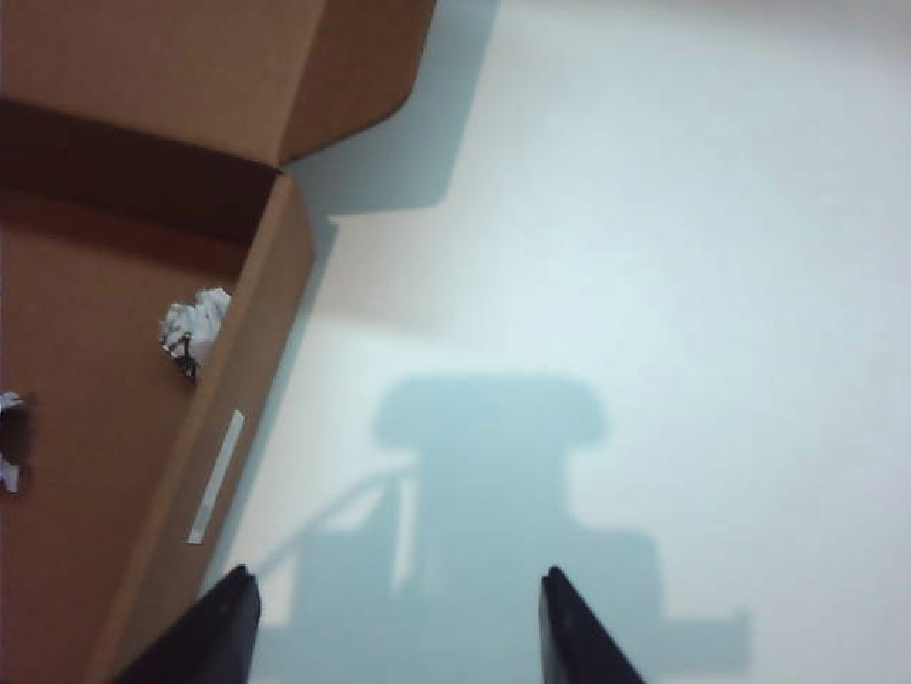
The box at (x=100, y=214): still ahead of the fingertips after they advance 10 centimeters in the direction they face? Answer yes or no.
yes

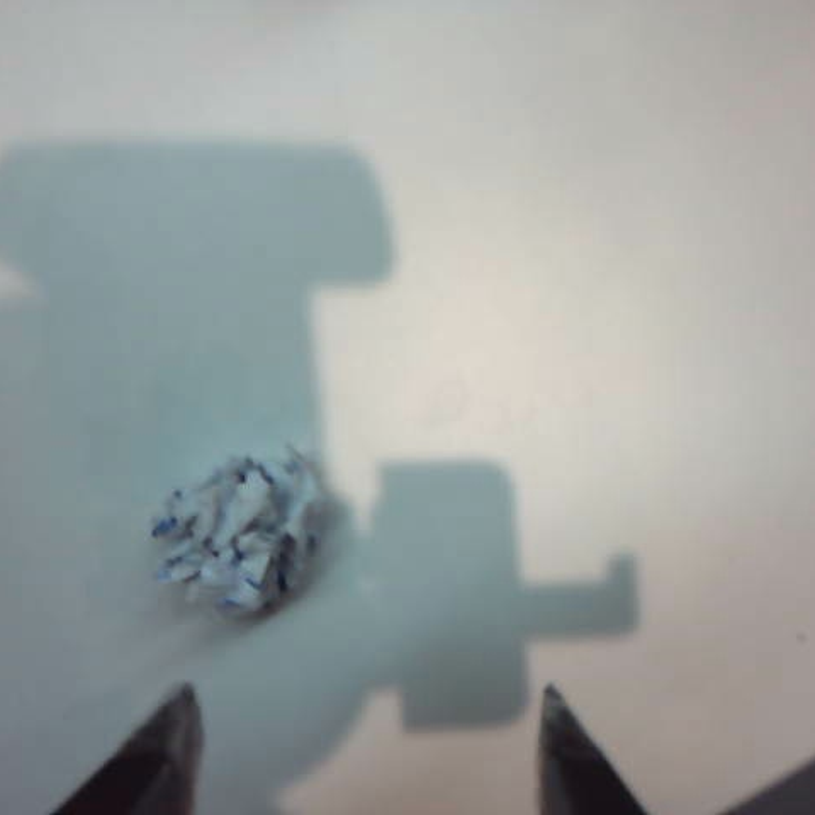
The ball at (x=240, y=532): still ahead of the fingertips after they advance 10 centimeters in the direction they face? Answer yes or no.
no

